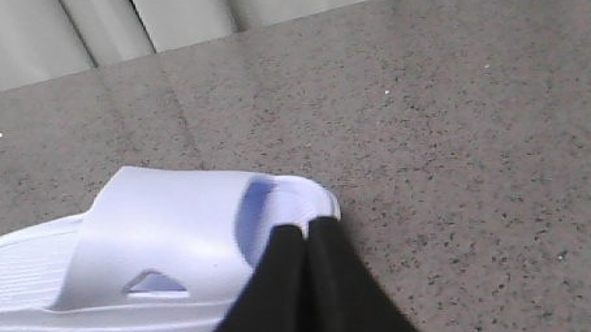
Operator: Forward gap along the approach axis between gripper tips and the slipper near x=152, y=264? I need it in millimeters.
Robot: Estimated 157 millimeters.
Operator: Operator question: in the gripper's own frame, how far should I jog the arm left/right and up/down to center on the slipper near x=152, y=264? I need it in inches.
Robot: The gripper should go 2.8 inches left and 4.3 inches down.
